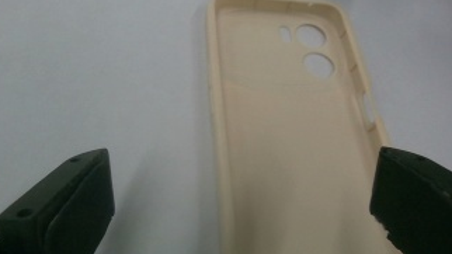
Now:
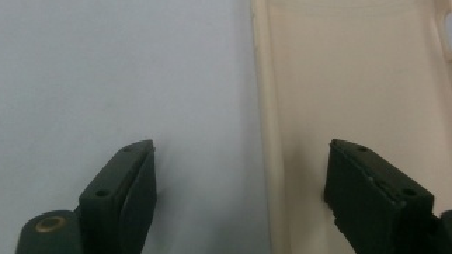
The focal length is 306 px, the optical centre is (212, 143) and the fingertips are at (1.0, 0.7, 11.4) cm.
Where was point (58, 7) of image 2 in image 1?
[36, 71]
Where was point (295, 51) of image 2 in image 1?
[245, 118]
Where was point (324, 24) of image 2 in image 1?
[269, 97]
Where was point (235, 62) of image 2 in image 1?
[193, 126]
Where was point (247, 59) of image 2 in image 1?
[204, 124]
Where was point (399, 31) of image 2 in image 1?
[328, 105]
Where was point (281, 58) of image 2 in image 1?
[233, 124]
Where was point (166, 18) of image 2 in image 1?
[135, 87]
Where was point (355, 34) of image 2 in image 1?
[294, 106]
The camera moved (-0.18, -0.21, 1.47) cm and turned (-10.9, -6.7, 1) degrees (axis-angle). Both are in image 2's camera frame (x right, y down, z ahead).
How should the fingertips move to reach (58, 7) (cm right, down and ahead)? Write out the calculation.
In image 1: (36, 71)
Lens distortion: small
With the camera's turn undone = (36, 71) rotated by (10.9, 6.7, -1) degrees = (70, 15)
Parallax in x = 70 - 58 = 12 px
Pixels from centre = 70 - 212 = -142 px
Depth = (focal length * move right - pixels from centre * move ahead) / parallax = (306 * (-0.18) - (-142) * 1.47) / 12 = (-55.08 - (-208.74)) / 12 = 153.66 / 12 = 12.8 cm
Right of the camera = (x - centre x) * depth / focal length = (58 - 212) * 12.8 / 306 = -6.4 cm
Down from the camera = (y - centre y) * depth / focal length = (7 - 143) * 12.8 / 306 = -5.7 cm
From the fingertips = (right, down, depth) - fingertips = (-6.4, -5.7, 12.8) - (1.0, 0.7, 11.4) = (-7.4, -6.4, 1.4) cm
Would closing now pinch that exact spot? no
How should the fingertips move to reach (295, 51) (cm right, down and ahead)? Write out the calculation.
In image 1: (245, 118)
Lens distortion: small
With the camera's turn undone = (245, 118) rotated by (10.9, 6.7, -1) degrees = (283, 56)
Parallax in x = 283 - 295 = -12 px
Pixels from centre = 283 - 212 = 71 px
Depth = (focal length * move right - pixels from centre * move ahead) / parallax = (306 * (-0.18) - 71 * 1.47) / (-12) = (-55.08 - 104.37) / (-12) = -159.45 / (-12) = 13.3 cm
Right of the camera = (x - centre x) * depth / focal length = (295 - 212) * 13.3 / 306 = 3.6 cm
Down from the camera = (y - centre y) * depth / focal length = (51 - 143) * 13.3 / 306 = -4.0 cm
From the fingertips = (right, down, depth) - fingertips = (3.6, -4.0, 13.3) - (1.0, 0.7, 11.4) = (2.6, -4.7, 1.9) cm
Would closing now pinch that exact spot? no
